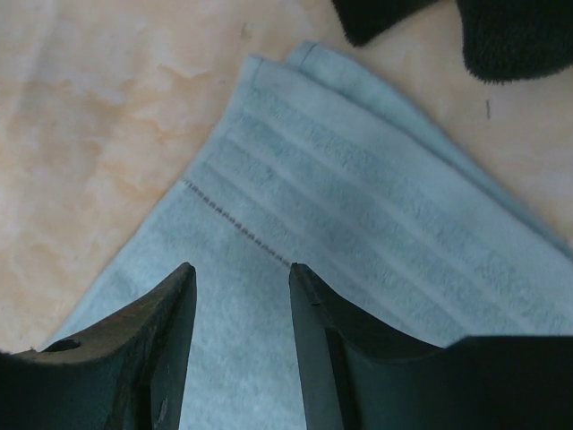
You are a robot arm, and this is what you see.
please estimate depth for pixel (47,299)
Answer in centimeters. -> Its depth is about 21.5cm.
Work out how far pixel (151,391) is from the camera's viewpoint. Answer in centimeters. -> Close to 7.6cm.
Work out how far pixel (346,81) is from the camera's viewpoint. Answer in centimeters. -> I'd estimate 16.1cm.
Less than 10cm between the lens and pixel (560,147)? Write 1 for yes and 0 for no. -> 0
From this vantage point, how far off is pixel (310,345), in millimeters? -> The depth is 102mm.
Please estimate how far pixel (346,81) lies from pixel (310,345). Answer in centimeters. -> Just about 10.8cm.
